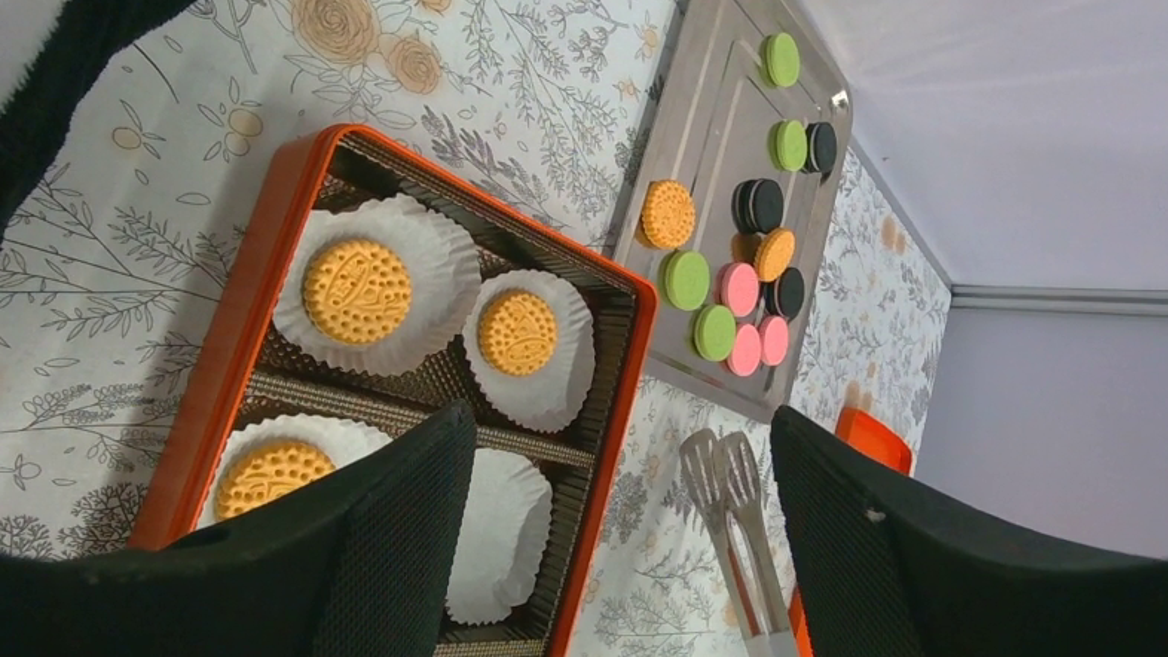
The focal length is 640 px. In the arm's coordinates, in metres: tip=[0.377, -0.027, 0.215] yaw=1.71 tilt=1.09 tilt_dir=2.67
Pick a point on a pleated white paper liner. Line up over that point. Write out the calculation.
Pleated white paper liner: at (422, 235)
Where the gripper would land: (306, 354)
Error right in the picture ~ 0.052 m
Error up in the picture ~ 0.054 m
Picture right, in the arm's axes = (cos(yaw), sin(yaw)) = (cos(1.71), sin(1.71)) = (-0.139, 0.990)
Picture up, in the arm's axes = (-sin(yaw), cos(yaw)) = (-0.990, -0.139)
Move = error right * picture right + error up * picture up = 0.052 * (-0.139, 0.990) + 0.054 * (-0.990, -0.139) = (-0.061, 0.044) m
Goal = tip + move = (0.377, -0.027) + (-0.061, 0.044) = (0.316, 0.017) m
Distance to move = sqrt((-0.061)**2 + 0.044**2) = 0.075 m
Lined up to begin with (within 0.02 m)? 0.075 >= 0.02, so no
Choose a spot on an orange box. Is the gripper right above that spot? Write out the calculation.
Orange box: at (317, 171)
Where the gripper would land: (306, 354)
Error right in the picture ~ -0.010 m
Error up in the picture ~ 0.072 m
Picture right, in the arm's axes = (cos(yaw), sin(yaw)) = (cos(1.71), sin(1.71)) = (-0.139, 0.990)
Picture up, in the arm's axes = (-sin(yaw), cos(yaw)) = (-0.990, -0.139)
Move = error right * picture right + error up * picture up = -0.010 * (-0.139, 0.990) + 0.072 * (-0.990, -0.139) = (-0.070, -0.020) m
Goal = tip + move = (0.377, -0.027) + (-0.070, -0.020) = (0.307, -0.047) m
Distance to move = sqrt((-0.070)**2 + (-0.020)**2) = 0.073 m
Lined up (within 0.02 m)? 0.073 >= 0.02, so no
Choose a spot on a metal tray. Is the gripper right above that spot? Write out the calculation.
Metal tray: at (719, 112)
Where the gripper would land: (306, 354)
Error right in the picture ~ 0.314 m
Error up in the picture ~ 0.169 m
Picture right, in the arm's axes = (cos(yaw), sin(yaw)) = (cos(1.71), sin(1.71)) = (-0.139, 0.990)
Picture up, in the arm's axes = (-sin(yaw), cos(yaw)) = (-0.990, -0.139)
Move = error right * picture right + error up * picture up = 0.314 * (-0.139, 0.990) + 0.169 * (-0.990, -0.139) = (-0.211, 0.287) m
Goal = tip + move = (0.377, -0.027) + (-0.211, 0.287) = (0.166, 0.260) m
Distance to move = sqrt((-0.211)**2 + 0.287**2) = 0.356 m
Lined up (within 0.02 m)? 0.356 >= 0.02, so no
